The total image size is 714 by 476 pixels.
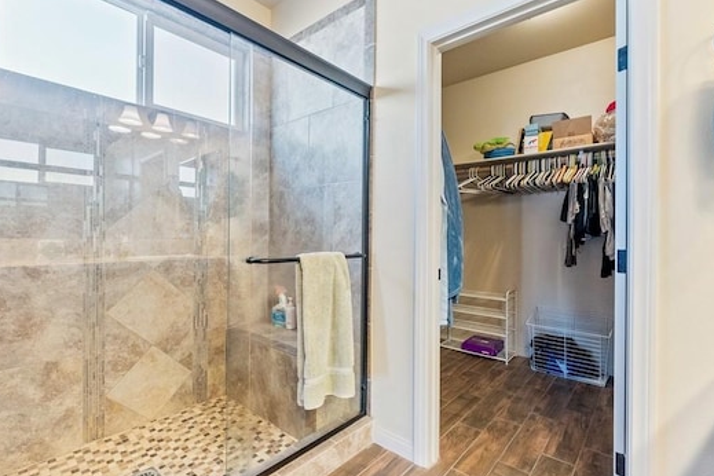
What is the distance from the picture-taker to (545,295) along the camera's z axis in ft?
9.73

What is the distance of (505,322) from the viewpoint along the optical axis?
3.05 metres

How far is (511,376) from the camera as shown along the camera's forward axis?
8.79 ft

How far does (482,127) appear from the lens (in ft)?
10.9

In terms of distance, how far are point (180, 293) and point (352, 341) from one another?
1258 mm

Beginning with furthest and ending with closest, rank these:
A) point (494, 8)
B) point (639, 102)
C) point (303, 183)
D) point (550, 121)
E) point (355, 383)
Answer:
point (550, 121), point (303, 183), point (355, 383), point (494, 8), point (639, 102)

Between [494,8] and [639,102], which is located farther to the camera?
[494,8]

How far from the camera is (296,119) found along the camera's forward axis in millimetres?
2253

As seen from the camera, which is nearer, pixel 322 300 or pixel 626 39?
pixel 626 39

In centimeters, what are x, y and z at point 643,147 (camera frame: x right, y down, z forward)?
(96, -30, 113)

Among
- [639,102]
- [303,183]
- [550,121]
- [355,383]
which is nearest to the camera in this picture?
[639,102]

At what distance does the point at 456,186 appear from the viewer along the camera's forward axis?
6.62 ft

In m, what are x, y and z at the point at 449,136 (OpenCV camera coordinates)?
(0.97, -1.05, 3.59)

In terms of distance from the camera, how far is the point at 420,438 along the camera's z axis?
1.65 m

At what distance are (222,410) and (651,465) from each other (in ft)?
7.22

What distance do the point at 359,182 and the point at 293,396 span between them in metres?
1.22

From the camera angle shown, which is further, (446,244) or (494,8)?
(446,244)

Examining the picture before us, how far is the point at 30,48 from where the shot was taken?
183 centimetres

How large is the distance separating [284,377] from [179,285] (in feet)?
3.20

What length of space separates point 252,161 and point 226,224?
1.51ft

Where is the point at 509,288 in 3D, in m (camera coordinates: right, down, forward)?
(1.44, 0.48, 3.17)

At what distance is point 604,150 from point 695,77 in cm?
156

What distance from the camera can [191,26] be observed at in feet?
6.41
